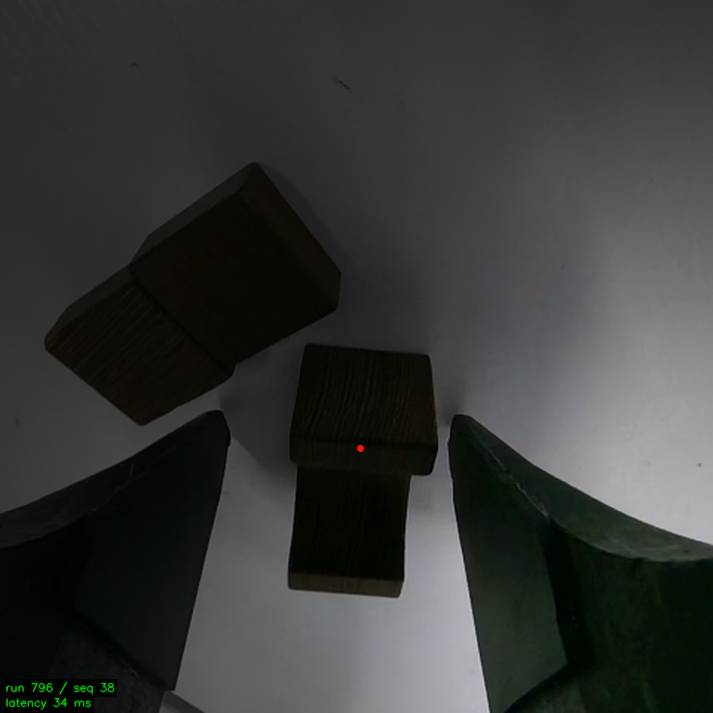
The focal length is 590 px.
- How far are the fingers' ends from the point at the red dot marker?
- I estimate 31 mm.
